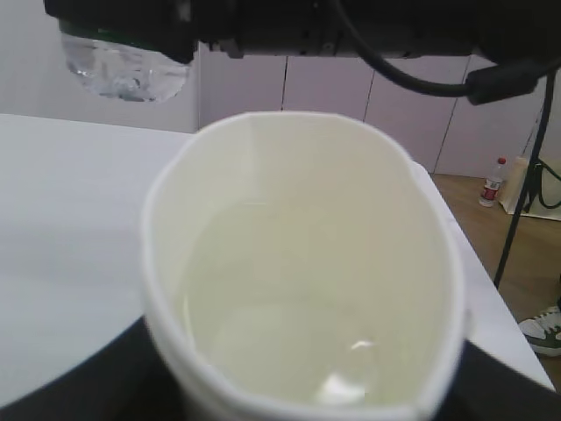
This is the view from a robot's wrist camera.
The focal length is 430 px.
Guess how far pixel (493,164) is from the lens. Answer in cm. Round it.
198cm
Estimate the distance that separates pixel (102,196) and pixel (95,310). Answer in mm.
141mm
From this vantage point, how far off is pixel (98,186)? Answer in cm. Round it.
39cm
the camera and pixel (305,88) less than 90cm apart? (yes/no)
no
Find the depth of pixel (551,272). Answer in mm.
1450mm
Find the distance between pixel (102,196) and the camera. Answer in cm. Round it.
38cm
